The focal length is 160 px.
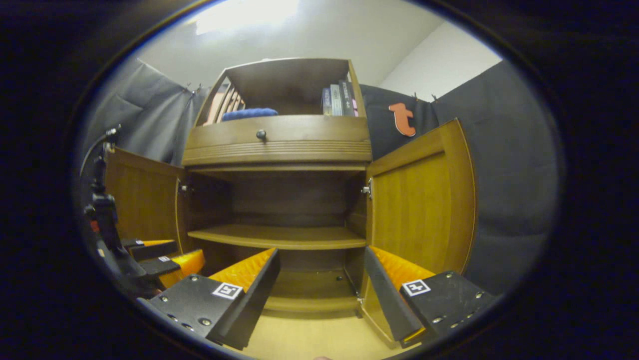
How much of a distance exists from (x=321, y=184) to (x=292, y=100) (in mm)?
608

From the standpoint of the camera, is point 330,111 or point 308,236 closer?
point 308,236

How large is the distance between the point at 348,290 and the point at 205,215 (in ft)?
2.062

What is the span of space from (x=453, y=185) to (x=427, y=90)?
175.3 centimetres

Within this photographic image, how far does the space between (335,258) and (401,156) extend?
66.0 cm

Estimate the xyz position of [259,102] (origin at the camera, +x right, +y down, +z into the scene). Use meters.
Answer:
(-0.377, -0.572, 0.830)

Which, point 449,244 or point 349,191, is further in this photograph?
point 349,191

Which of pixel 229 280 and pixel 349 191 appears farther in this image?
pixel 349 191

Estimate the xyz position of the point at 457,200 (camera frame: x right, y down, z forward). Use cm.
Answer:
(15.5, 2.2, 13.2)

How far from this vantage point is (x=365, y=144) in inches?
16.10

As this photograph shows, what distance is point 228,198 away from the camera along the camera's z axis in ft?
2.071

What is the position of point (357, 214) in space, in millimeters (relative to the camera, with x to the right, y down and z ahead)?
(122, 116, 512)

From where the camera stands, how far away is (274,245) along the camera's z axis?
1.260ft

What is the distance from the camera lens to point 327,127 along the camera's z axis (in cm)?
41.4

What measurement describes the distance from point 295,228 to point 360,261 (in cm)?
29.5

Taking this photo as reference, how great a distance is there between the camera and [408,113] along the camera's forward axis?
933mm

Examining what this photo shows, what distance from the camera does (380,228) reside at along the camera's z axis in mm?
333

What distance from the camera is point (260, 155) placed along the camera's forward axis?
15.04 inches

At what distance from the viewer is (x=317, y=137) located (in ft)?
1.327

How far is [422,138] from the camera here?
0.630ft

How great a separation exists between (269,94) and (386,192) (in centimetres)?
87.7

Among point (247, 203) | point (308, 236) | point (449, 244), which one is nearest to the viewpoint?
point (449, 244)

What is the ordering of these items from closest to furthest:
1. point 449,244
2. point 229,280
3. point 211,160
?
1. point 229,280
2. point 449,244
3. point 211,160
